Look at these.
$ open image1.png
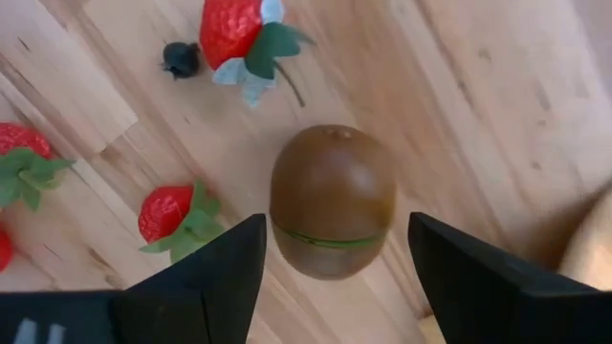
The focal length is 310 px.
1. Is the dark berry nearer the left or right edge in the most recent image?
Left
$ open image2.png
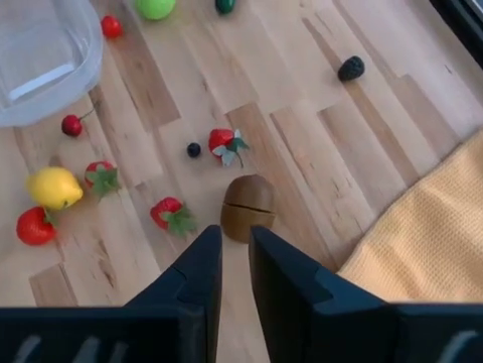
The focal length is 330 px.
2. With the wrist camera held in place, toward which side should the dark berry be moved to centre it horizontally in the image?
Left
